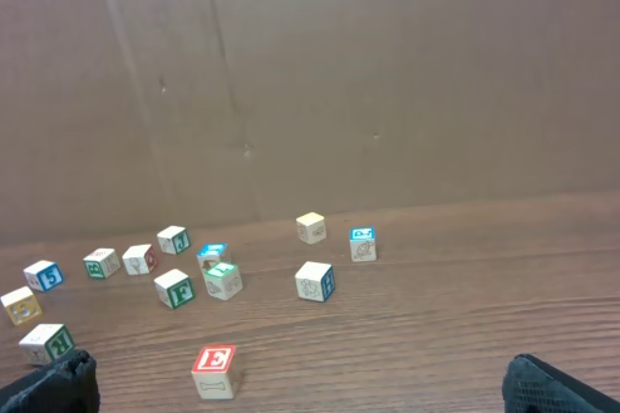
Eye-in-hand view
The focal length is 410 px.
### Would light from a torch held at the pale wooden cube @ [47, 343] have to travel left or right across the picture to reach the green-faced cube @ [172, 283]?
right

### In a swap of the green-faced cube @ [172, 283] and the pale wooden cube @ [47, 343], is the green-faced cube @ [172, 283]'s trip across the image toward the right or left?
left

